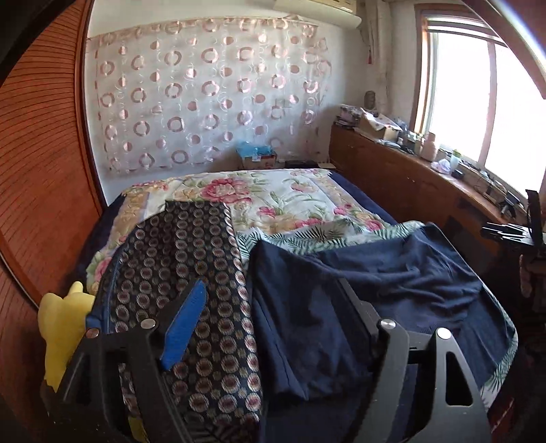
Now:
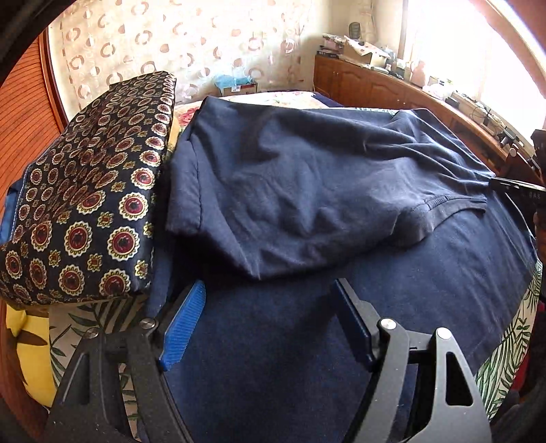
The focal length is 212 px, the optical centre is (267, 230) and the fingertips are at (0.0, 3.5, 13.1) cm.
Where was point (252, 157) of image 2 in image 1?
[304, 322]
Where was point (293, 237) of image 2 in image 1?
[326, 376]
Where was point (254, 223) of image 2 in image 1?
[304, 369]
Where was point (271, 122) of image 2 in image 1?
[316, 287]
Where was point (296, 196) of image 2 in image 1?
[329, 350]
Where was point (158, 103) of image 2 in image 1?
[234, 270]
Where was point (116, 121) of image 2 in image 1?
[197, 279]
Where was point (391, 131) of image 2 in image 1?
[400, 274]
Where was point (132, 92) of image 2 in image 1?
[198, 232]
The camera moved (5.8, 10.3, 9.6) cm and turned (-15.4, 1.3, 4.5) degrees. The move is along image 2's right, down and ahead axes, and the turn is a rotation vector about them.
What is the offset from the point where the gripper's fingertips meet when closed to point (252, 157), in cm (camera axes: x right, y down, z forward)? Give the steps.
Match in image 1: (304, 322)
Lens distortion: too large to triangulate
Estimated depth ≈ 17.2 cm
Right of the camera ≈ -1.3 cm
Down from the camera ≈ -6.2 cm
Offset = (right, down, depth) - fingertips = (-1.3, -6.2, 17.2) - (0.0, 3.5, 13.1) = (-1.3, -9.7, 4.1) cm
Between the fingers? no
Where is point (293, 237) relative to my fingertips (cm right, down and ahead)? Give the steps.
Match in image 1: (326, 376)
Lens distortion: too large to triangulate
Estimated depth ≈ 13.6 cm
Right of the camera = (x - centre x) * depth / focal length = (293 - 267) * 13.6 / 212 = 1.7 cm
Down from the camera = (y - centre y) * depth / focal length = (237 - 230) * 13.6 / 212 = 0.4 cm
Offset = (right, down, depth) - fingertips = (1.7, 0.4, 13.6) - (0.0, 3.5, 13.1) = (1.7, -3.1, 0.5) cm
Between the fingers? no
